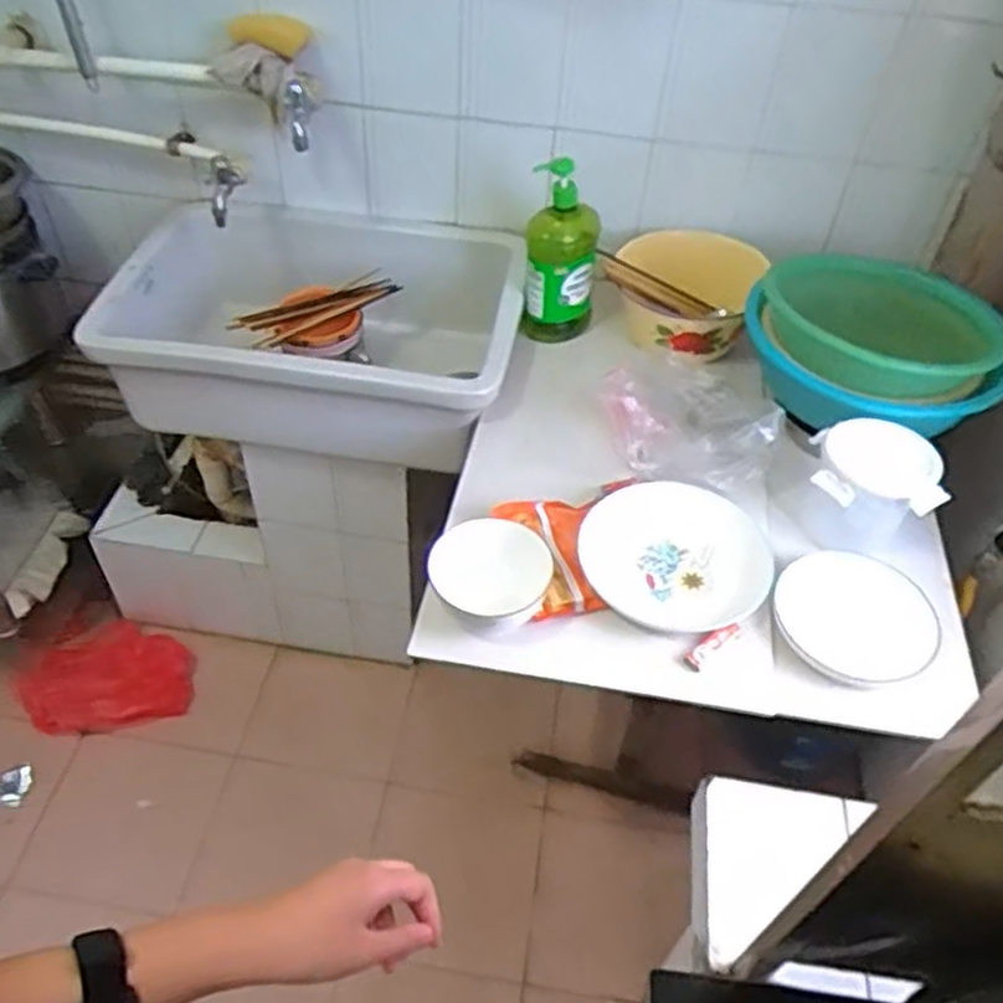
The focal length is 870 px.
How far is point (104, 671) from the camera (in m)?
1.627
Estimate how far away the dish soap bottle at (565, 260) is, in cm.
130.6
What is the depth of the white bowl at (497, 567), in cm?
97.3
